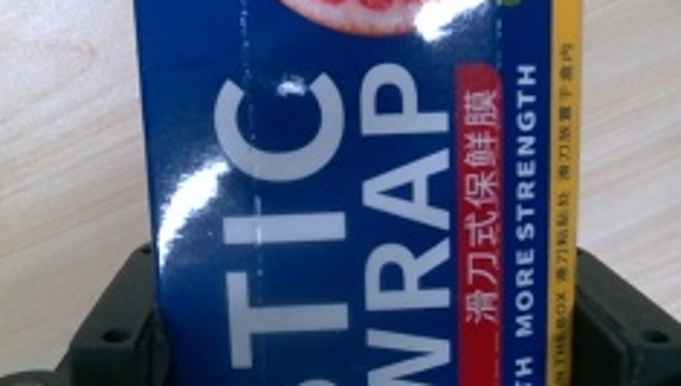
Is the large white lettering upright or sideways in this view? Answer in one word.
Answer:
Sideways
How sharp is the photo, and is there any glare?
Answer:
Slightly soft, with bright glare spots
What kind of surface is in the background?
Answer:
It is a light surface with a wood grain look.
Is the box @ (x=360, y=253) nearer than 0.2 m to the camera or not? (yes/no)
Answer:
Yes
